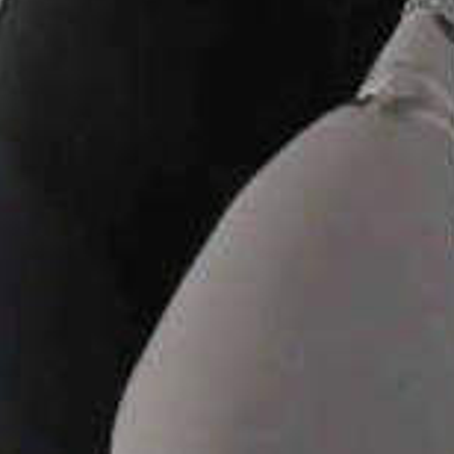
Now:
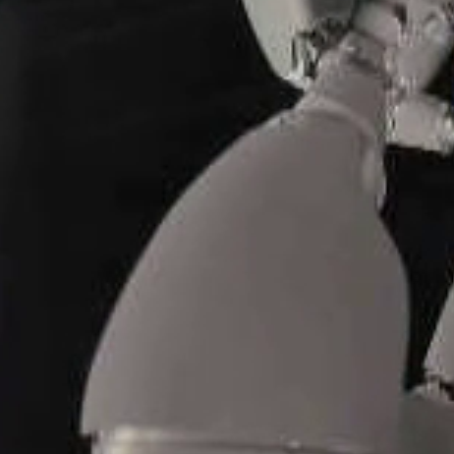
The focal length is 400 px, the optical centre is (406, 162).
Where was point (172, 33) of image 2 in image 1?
out of view
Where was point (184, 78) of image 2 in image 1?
out of view
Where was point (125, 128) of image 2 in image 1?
out of view
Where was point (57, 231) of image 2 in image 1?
[146, 26]
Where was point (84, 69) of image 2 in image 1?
out of view
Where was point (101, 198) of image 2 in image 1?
out of view
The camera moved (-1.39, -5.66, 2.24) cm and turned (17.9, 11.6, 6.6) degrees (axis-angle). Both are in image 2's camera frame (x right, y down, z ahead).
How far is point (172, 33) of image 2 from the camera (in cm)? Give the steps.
In image 1: out of view, so can't triangulate
Depth ≈ 91.6 cm
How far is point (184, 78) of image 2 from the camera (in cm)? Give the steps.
In image 1: out of view, so can't triangulate
Depth ≈ 84.9 cm
